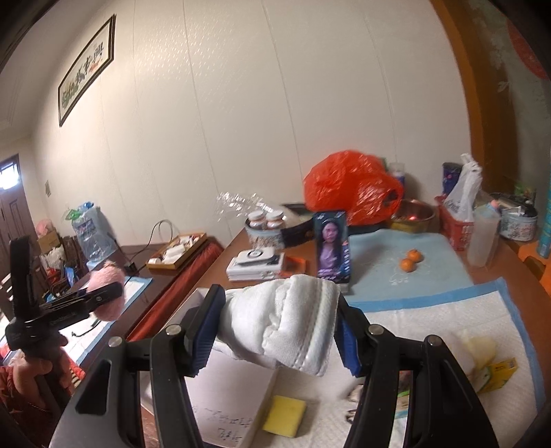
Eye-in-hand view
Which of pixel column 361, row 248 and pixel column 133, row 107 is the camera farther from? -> Pixel column 133, row 107.
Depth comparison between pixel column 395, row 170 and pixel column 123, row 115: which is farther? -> Pixel column 123, row 115.
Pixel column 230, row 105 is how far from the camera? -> About 75.7 cm.
